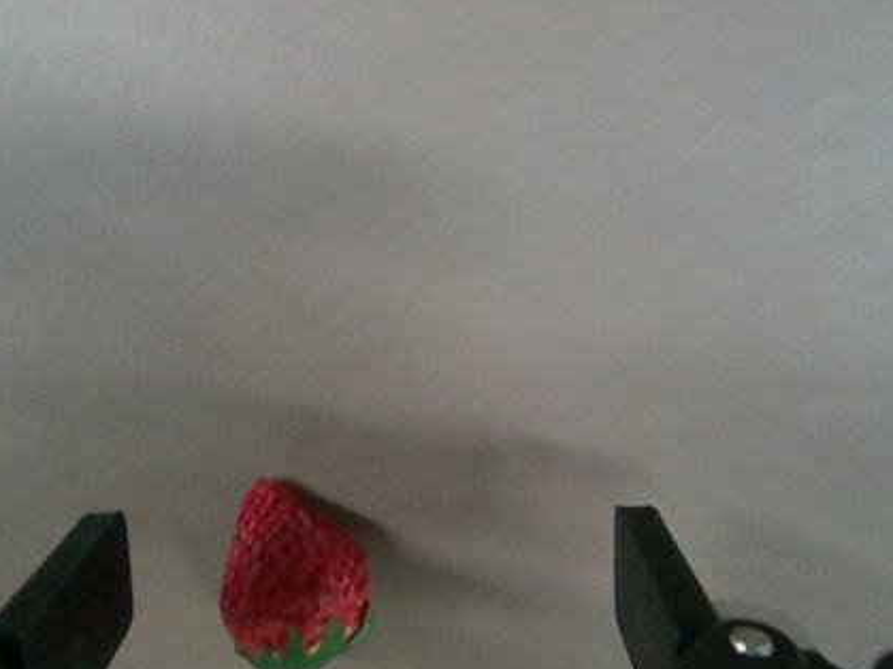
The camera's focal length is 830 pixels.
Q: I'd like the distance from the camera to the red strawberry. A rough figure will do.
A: I'd estimate 0.17 m.
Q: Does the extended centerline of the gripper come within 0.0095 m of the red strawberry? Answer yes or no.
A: No.
